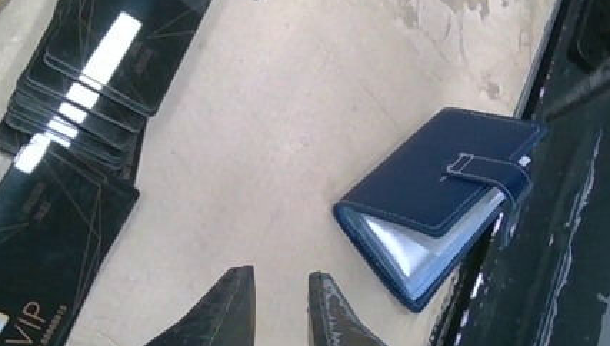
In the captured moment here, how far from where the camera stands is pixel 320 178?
1.150 feet

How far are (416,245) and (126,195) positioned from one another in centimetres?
16.1

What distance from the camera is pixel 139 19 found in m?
0.29

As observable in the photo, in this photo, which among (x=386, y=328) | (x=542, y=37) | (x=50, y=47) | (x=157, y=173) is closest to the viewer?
(x=50, y=47)

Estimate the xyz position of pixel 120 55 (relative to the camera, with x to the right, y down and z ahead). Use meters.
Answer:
(-0.085, -0.054, 0.285)

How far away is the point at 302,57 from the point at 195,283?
144mm

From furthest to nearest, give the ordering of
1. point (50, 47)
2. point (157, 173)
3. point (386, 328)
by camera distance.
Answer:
1. point (386, 328)
2. point (157, 173)
3. point (50, 47)

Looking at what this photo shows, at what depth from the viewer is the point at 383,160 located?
0.37 metres

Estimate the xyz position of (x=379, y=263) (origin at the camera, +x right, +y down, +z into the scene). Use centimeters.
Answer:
(4.2, 5.2, 34.8)

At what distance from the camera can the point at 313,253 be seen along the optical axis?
0.34 meters

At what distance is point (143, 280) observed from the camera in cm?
29.3

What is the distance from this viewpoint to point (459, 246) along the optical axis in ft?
1.18

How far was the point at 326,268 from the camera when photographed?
341mm

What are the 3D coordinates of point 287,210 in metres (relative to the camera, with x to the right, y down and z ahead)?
(-0.009, 0.021, 0.336)

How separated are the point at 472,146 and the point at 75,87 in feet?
0.67

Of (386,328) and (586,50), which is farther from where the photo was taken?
(586,50)

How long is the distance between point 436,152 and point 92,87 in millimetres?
184

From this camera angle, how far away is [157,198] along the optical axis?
1.000ft

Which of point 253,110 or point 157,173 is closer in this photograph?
point 157,173

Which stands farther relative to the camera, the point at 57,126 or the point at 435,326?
the point at 435,326

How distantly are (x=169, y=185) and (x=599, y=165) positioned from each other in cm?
32.4

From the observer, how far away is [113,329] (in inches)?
11.13

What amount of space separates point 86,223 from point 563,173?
1.080 feet
